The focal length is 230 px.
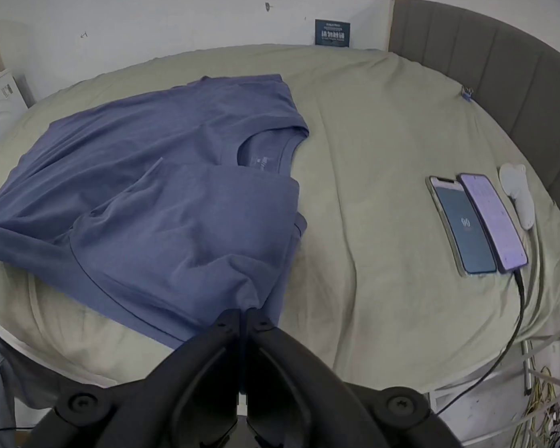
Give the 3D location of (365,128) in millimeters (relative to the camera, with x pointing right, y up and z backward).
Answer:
(141, 149, -330)

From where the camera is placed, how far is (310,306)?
0.176 m

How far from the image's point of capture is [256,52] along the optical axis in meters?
0.640

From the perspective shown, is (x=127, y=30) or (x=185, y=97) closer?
(x=185, y=97)

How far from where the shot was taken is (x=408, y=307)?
17.7 centimetres

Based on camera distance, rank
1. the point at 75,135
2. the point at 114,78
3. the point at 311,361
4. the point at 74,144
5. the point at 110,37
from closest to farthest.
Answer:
the point at 311,361
the point at 74,144
the point at 75,135
the point at 114,78
the point at 110,37

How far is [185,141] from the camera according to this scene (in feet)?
0.942

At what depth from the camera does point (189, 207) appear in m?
0.200

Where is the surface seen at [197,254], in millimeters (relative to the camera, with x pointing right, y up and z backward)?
(-63, -24, -166)

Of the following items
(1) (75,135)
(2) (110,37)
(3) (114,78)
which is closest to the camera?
(1) (75,135)

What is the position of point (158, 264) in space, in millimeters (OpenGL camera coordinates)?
(-96, -34, -162)

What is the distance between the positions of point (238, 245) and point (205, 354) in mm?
111

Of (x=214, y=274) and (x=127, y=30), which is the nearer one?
(x=214, y=274)

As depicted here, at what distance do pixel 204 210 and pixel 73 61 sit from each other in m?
1.471

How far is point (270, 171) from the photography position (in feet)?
0.856

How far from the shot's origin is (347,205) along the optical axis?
238mm

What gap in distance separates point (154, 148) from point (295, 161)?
19.4cm

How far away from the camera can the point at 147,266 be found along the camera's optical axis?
0.531 ft

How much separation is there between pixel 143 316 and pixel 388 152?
348 millimetres

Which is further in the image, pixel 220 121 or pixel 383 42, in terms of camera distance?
pixel 383 42

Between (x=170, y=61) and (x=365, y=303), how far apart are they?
969mm

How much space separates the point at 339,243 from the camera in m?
0.211

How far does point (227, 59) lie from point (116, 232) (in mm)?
666
